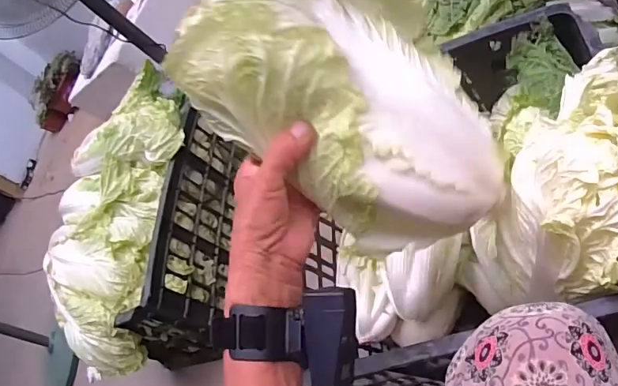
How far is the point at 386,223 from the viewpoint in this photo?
1.212 feet

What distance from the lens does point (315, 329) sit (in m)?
0.31

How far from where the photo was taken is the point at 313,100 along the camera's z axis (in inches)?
13.04

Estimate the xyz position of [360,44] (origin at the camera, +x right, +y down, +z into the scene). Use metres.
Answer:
(0.030, -0.108, 0.344)

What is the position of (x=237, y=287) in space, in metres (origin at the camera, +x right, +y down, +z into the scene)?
(-0.050, 0.059, 0.323)

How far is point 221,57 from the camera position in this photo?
0.31 meters

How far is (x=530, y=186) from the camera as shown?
32.4cm

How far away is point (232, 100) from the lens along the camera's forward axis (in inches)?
12.92

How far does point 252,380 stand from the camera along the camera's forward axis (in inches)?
11.79

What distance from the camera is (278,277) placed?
329 millimetres

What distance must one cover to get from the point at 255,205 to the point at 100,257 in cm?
54.3

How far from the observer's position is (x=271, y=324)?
312 mm

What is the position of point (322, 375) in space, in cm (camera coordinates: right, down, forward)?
(0.4, 11.7, 30.4)

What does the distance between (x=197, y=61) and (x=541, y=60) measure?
35.2 centimetres
